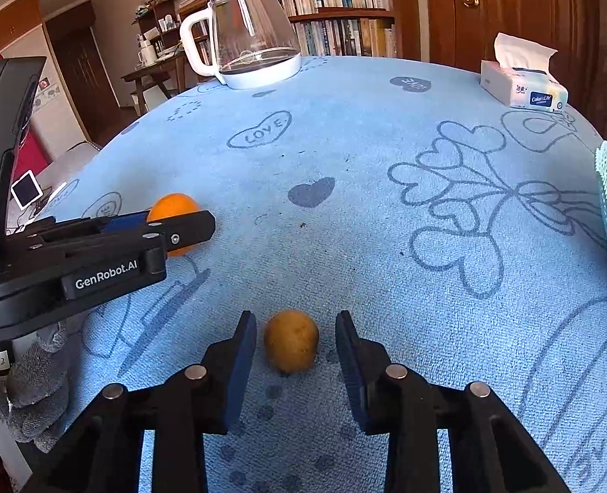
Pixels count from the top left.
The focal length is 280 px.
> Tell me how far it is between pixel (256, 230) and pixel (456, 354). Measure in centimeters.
About 14.3 centimeters
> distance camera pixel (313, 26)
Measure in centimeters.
About 109.5 centimeters
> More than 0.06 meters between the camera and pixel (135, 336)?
Yes
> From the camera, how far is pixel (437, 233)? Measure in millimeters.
About 162 millimeters
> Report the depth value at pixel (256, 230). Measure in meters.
About 0.188 meters
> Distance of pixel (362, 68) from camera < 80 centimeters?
Yes
